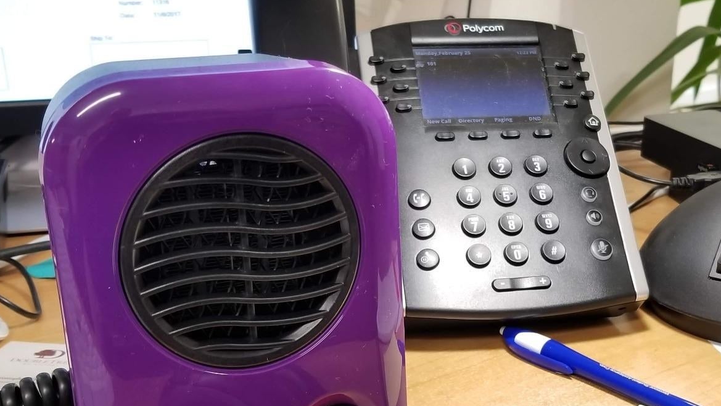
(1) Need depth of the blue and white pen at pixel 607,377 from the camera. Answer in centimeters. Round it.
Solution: approximately 44 centimeters
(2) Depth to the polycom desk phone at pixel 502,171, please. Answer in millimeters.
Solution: approximately 506 millimeters
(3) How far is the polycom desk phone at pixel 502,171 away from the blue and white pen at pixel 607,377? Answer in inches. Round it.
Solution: approximately 5 inches
